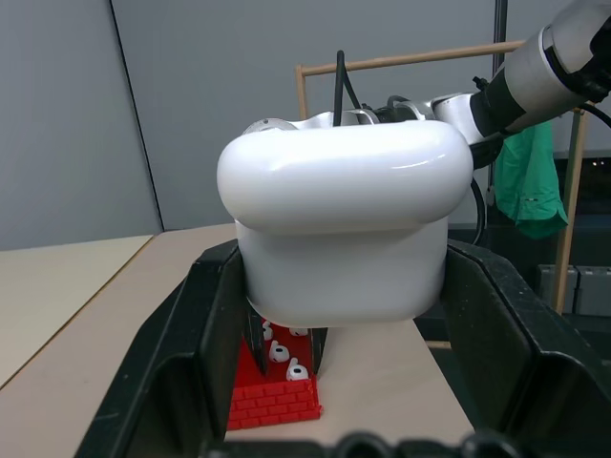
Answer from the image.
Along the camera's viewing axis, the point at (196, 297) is 7.1 centimeters out.
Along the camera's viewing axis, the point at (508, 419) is 6.4 centimeters out.
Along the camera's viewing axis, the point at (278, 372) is 29.5 centimeters out.
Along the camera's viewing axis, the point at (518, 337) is 6.1 centimeters out.
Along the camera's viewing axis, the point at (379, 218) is 7.5 centimeters out.
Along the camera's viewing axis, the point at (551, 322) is 6.2 centimeters out.
